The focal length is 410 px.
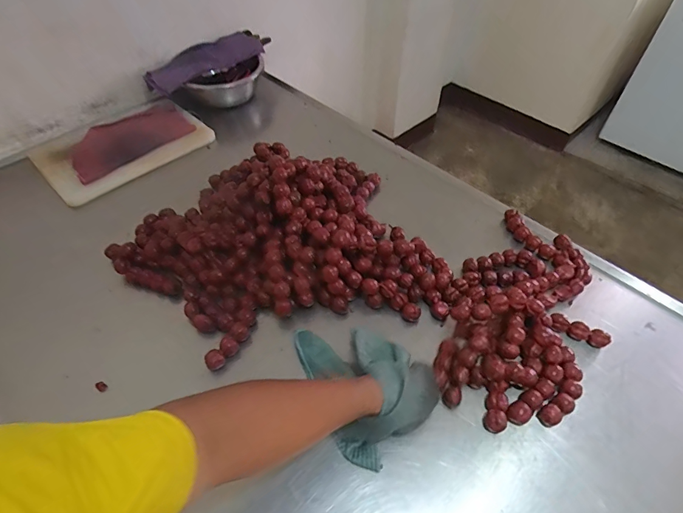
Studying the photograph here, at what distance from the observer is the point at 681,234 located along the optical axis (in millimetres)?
1976

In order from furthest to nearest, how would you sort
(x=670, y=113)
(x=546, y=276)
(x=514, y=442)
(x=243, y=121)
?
(x=670, y=113) → (x=243, y=121) → (x=546, y=276) → (x=514, y=442)

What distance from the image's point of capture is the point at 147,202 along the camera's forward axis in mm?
1086

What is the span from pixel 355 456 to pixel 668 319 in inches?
27.30

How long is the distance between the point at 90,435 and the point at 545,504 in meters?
0.627

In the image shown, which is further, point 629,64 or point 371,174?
point 629,64

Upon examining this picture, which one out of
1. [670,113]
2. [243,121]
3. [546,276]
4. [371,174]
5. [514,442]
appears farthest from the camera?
[670,113]

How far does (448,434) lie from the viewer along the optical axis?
2.212ft

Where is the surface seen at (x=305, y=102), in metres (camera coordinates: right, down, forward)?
(-0.113, -0.488, 1.285)

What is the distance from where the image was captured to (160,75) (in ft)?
3.743

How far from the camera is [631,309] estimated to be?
0.823 m

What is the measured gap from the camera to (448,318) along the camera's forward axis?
0.799 m

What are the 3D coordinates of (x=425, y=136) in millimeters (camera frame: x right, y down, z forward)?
(501, -715, 2418)

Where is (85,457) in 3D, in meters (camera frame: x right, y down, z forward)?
(-0.178, 0.140, 0.283)

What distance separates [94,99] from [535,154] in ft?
7.018

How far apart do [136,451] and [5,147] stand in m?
1.056

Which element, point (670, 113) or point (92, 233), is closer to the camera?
point (92, 233)

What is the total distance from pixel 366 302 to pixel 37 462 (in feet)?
2.108

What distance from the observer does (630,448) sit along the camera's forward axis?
2.154ft

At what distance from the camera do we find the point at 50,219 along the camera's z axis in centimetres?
101.5

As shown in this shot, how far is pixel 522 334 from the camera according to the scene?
0.715 m

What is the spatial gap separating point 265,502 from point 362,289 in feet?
1.305
